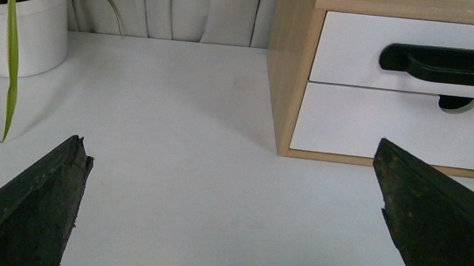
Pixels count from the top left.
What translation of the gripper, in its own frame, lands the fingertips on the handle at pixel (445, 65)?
229 mm to the right, 79 mm down and 214 mm forward.
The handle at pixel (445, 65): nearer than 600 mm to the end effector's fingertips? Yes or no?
Yes.
